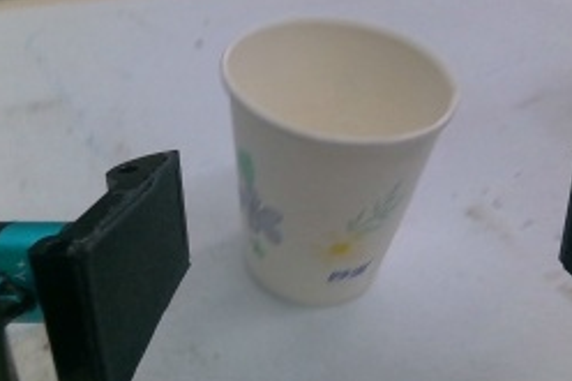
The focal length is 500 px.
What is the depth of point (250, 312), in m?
0.18
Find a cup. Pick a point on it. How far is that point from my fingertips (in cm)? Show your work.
Where the fingertips would meet: pixel (372, 208), depth ≈ 11.4 cm
Cup: pixel (342, 93), depth ≈ 17.7 cm
Ahead = object depth − fingertip depth = 17.7 − 11.4 = 6.3 cm
Right of the fingertips ≈ -0.5 cm
Down from the fingertips ≈ -3.6 cm
Straight-line distance = √(ahead² + right² + down²) = √(6.3² + (-0.5)² + (-3.6)²) = 7.3 cm
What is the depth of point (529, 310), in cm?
19.2
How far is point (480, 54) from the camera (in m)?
0.37
